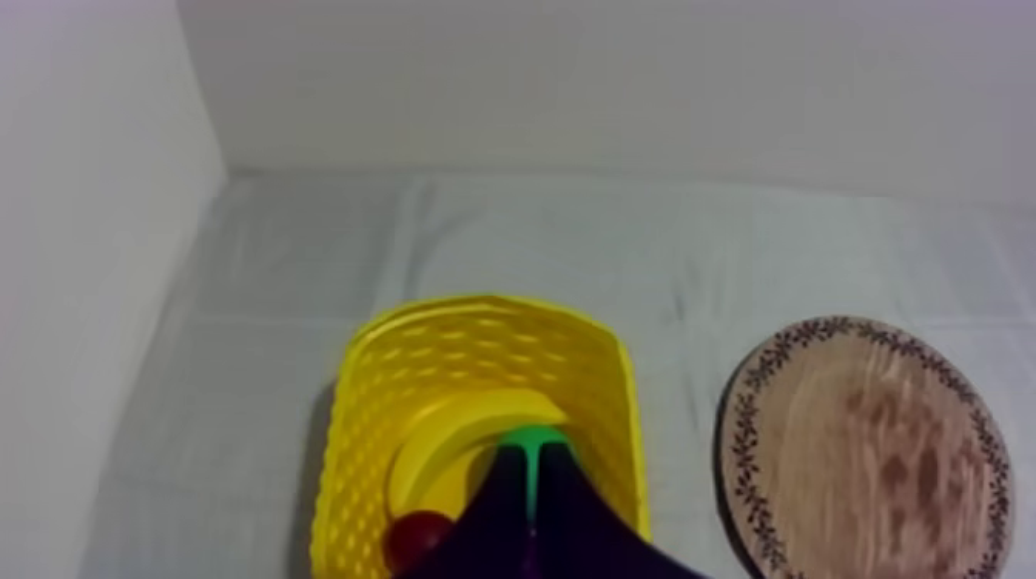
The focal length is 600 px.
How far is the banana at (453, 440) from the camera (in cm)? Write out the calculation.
Real span: about 12.9 cm
Edges: (389, 478), (537, 392)
Span in pixels = sqrt((537 - 389)^2 + (478 - 392)^2) = 171 px
Depth = focal length * real span / span in pixels = 600 * 12.9 / 171 = 45.3 cm
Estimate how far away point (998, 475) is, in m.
0.396
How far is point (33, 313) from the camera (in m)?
0.325
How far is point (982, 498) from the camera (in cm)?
38.5
